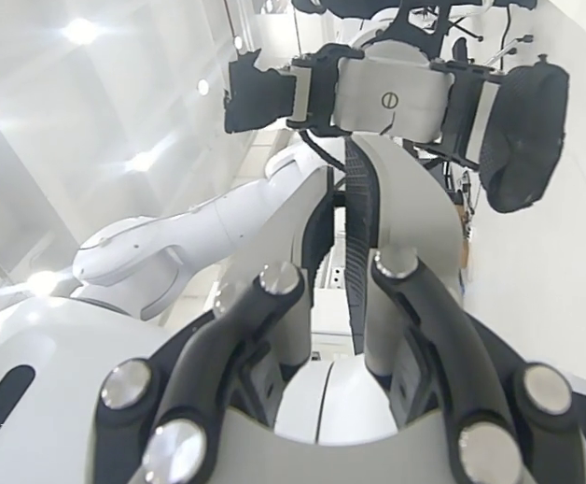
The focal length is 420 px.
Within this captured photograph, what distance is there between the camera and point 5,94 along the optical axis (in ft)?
14.306

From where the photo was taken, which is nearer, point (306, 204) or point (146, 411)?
point (146, 411)

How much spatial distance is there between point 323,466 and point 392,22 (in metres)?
0.259

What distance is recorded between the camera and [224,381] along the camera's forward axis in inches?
3.02

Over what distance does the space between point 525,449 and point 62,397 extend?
415 millimetres

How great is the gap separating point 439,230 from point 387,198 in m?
0.014

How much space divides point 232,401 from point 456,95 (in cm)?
17.2

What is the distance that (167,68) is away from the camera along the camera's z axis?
6017mm

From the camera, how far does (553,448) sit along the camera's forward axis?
66 mm

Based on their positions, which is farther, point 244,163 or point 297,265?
point 244,163

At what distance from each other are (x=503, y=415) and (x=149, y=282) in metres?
0.579

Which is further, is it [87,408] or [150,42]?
[150,42]

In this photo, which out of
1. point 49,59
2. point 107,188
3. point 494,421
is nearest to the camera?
point 494,421

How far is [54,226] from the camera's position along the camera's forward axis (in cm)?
528.9

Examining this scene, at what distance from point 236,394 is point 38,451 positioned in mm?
373

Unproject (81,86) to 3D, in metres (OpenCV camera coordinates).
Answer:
(-2.504, -1.898, 4.988)

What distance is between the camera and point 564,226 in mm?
1979

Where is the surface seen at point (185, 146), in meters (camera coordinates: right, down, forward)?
(-1.687, -1.585, 6.681)

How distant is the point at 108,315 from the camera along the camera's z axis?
0.480 m

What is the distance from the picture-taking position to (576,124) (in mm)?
1785

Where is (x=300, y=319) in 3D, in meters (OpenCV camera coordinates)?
(0.002, 0.015, 0.090)

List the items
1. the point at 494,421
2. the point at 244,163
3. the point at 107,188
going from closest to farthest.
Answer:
1. the point at 494,421
2. the point at 107,188
3. the point at 244,163

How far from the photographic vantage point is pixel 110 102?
5.355m
